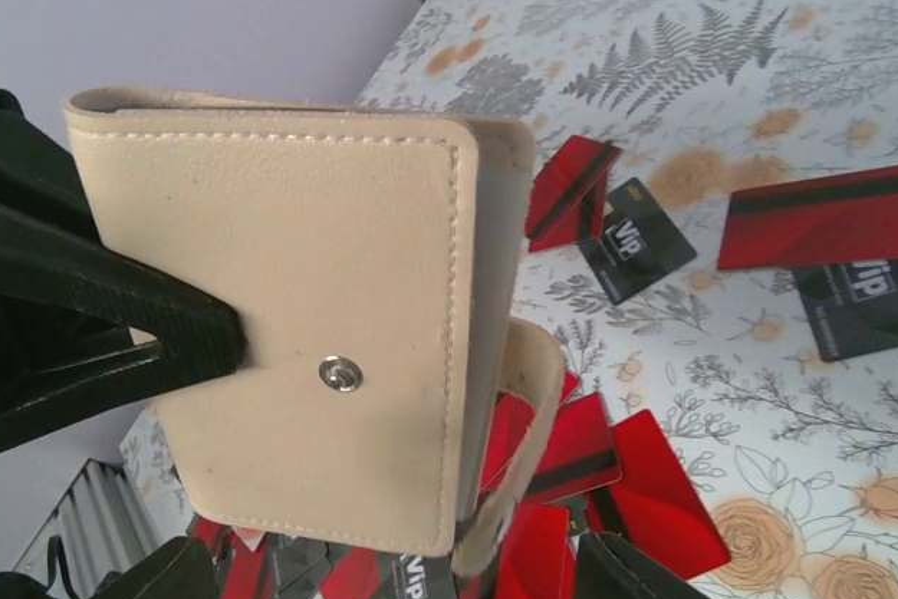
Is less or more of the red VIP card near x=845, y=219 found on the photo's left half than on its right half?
less
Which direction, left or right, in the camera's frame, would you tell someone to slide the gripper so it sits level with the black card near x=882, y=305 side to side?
right
